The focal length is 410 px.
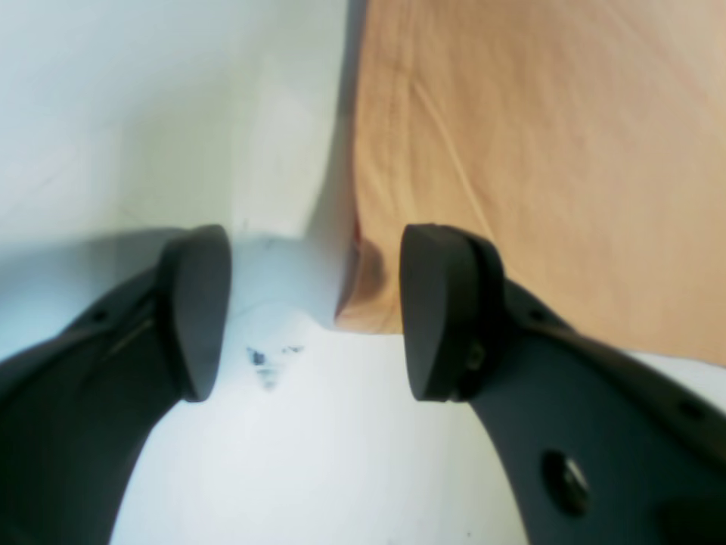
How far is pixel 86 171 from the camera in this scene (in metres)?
0.102

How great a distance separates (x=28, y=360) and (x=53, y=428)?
11 millimetres

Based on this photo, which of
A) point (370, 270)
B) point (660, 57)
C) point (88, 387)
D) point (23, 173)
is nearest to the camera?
point (88, 387)

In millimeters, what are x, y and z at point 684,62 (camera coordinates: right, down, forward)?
(175, -115, 240)

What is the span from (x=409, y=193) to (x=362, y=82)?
1.62 inches

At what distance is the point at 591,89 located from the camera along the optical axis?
0.664 ft

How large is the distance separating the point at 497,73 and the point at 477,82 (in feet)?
0.040

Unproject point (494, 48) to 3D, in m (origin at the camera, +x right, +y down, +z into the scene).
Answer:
(0.052, -0.090, 0.171)

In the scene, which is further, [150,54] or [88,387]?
[150,54]

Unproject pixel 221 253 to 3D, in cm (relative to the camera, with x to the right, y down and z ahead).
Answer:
(-3.7, -0.5, 10.4)

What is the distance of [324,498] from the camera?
5.38 inches

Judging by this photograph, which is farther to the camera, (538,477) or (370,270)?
(370,270)

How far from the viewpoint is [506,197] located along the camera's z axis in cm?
17.7

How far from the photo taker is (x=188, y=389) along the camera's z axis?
87mm

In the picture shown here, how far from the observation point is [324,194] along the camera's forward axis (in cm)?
13.5

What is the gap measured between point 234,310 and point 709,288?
284 millimetres

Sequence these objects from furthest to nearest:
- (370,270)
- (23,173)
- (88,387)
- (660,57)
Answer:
1. (660,57)
2. (370,270)
3. (23,173)
4. (88,387)

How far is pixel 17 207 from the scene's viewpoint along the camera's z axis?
9.5 cm

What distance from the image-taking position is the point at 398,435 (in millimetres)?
151

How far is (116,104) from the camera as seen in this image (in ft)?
0.346

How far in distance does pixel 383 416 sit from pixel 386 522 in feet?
0.128

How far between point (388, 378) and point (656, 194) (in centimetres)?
18.6
